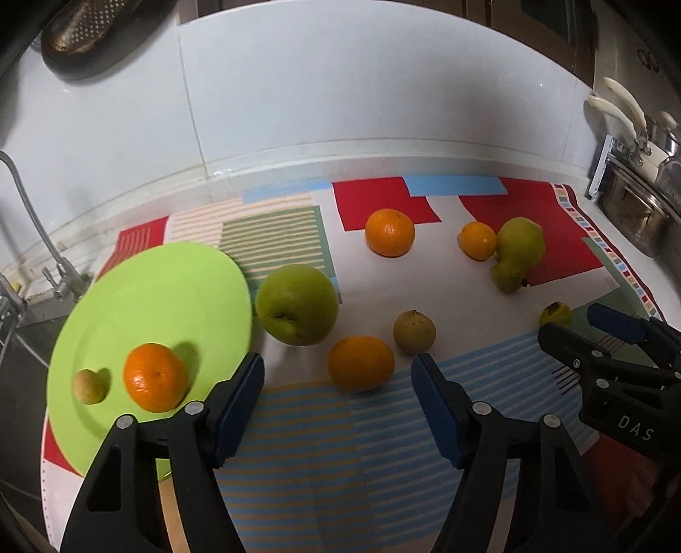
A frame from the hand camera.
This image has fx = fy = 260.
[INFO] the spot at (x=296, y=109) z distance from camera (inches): 9.3
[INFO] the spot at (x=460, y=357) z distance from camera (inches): 6.0
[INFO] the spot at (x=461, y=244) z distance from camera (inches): 8.6
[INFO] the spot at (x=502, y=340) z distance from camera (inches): 6.2
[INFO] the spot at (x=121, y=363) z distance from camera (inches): 5.7
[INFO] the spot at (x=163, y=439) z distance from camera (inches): 2.3
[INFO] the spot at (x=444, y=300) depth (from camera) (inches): 7.3
